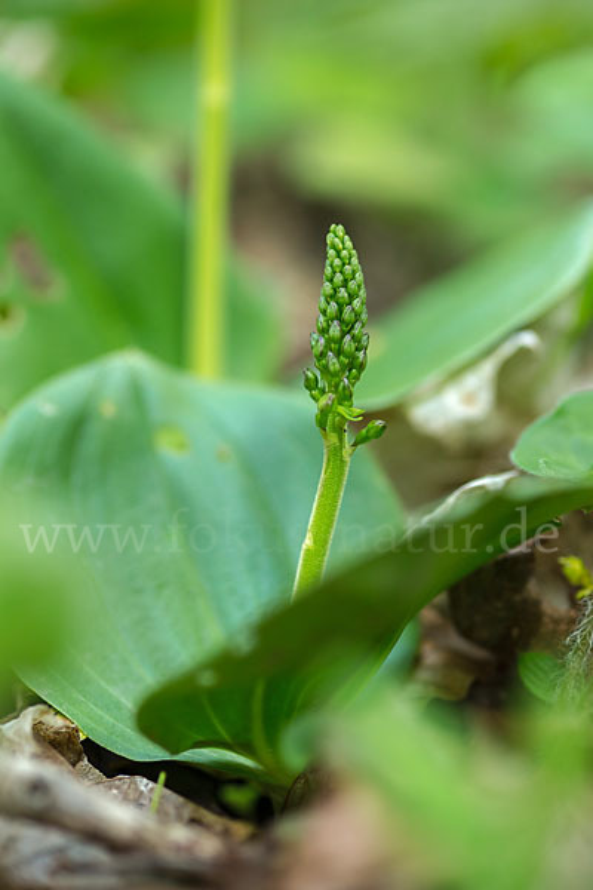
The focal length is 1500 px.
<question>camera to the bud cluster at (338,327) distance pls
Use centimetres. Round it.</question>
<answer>31 cm.</answer>
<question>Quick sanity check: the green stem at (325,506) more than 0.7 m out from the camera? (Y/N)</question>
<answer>N.</answer>
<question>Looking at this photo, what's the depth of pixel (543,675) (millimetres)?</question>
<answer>319 mm.</answer>
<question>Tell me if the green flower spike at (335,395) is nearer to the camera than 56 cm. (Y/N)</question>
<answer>Y.</answer>
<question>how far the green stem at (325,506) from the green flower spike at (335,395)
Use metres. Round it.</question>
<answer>0.02 m.</answer>
